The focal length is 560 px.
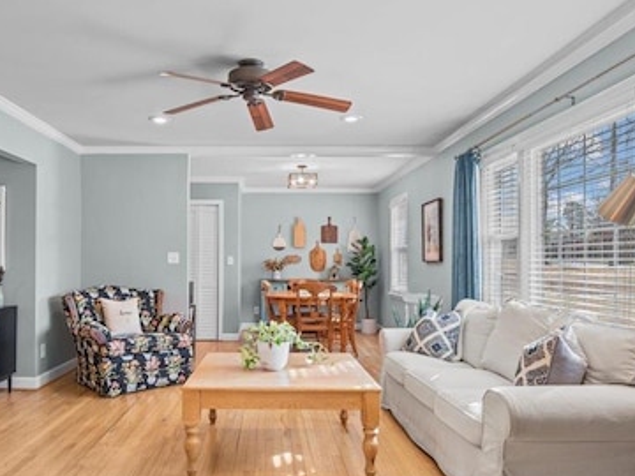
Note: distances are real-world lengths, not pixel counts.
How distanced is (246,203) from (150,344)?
184 inches

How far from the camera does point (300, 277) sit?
9479mm

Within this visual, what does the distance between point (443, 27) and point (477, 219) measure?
7.24 ft

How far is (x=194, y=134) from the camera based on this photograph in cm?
543

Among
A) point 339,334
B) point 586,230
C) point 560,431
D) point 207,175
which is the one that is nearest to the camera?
point 560,431

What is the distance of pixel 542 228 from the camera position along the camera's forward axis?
4102 millimetres

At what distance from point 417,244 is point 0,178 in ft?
15.6

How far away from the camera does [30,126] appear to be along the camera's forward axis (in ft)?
15.6

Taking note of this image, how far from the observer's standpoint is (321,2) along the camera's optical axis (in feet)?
9.19

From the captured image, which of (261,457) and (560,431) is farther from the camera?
(261,457)

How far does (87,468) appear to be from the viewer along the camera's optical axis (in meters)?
3.05

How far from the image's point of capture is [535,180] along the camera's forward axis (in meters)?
4.20

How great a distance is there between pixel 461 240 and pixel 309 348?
197 cm

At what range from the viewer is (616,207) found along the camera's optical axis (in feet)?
7.22

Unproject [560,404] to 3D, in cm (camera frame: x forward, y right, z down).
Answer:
(250, 103, 72)

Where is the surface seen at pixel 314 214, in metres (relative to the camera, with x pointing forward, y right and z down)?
(9.61, -0.08, -0.40)

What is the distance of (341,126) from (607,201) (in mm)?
3282

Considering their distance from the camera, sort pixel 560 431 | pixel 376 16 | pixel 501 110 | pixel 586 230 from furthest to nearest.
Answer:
pixel 501 110
pixel 586 230
pixel 376 16
pixel 560 431

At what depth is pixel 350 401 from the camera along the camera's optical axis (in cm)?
303

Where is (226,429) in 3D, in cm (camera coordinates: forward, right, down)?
(390, -65, 136)

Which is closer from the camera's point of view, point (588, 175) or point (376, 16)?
point (376, 16)

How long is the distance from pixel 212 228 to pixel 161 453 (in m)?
5.32

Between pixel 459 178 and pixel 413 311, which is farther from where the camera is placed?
pixel 413 311
